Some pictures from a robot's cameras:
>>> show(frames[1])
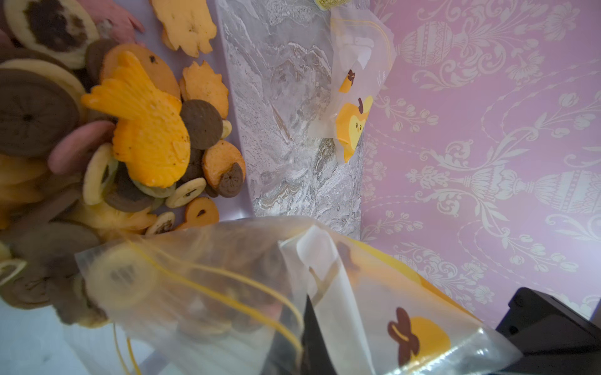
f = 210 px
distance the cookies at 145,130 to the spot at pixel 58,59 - 4.6 centimeters
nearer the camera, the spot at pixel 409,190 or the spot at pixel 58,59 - The spot at pixel 58,59
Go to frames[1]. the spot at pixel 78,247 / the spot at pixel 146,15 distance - 13.2 centimeters
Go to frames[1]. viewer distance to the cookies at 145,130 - 10.3 centimeters
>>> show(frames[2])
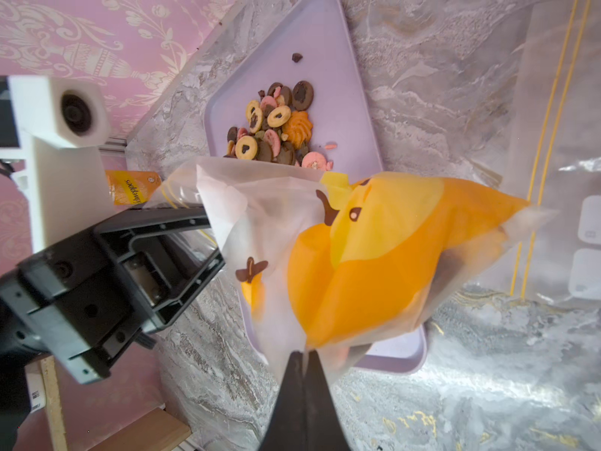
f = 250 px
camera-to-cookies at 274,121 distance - 29.6 centimeters
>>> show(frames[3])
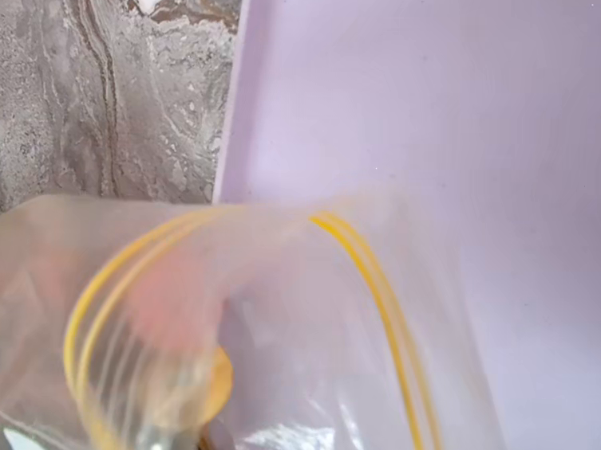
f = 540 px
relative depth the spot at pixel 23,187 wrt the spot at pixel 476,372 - 9.5 centimeters
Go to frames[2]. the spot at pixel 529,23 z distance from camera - 17.5 centimeters
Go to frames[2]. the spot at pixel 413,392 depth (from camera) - 25.4 centimeters
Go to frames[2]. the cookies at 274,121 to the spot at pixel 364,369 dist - 27.8 centimeters
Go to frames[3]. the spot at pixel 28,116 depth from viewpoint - 25.3 centimeters
